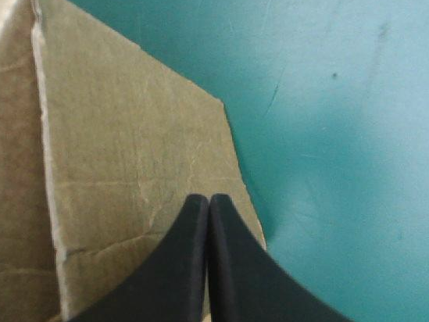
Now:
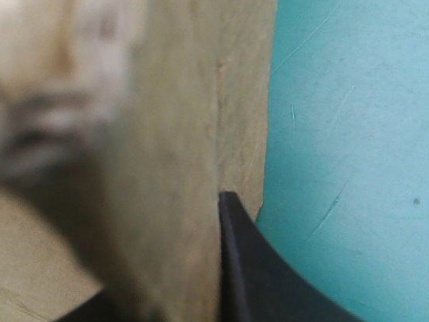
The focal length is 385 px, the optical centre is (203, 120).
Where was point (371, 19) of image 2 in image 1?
out of view
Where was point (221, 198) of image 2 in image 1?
on the gripper
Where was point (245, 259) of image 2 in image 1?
on the gripper
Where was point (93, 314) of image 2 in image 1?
on the gripper
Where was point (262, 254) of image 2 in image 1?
on the gripper
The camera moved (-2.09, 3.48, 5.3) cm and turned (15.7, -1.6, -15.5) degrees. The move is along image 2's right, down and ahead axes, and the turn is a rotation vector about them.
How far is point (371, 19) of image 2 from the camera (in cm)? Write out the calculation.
Same point in image 1: out of view, so can't triangulate
Estimated depth: about 21.8 cm
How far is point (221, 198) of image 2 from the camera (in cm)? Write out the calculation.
Same point in image 1: it moves with the camera, so can't triangulate
Estimated depth: about 11.3 cm
